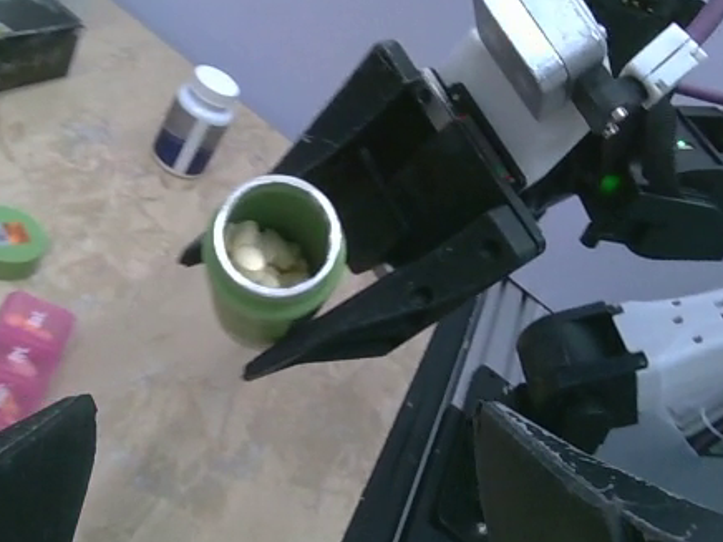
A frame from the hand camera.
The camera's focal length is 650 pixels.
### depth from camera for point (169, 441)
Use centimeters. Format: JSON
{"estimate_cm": 37.8}

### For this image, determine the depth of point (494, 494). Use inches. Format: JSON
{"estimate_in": 5.1}

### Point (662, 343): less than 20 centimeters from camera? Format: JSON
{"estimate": false}

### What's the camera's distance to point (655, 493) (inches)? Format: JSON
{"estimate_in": 3.7}

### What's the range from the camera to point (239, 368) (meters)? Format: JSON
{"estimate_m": 0.451}

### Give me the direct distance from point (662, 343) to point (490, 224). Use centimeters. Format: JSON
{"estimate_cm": 25.6}

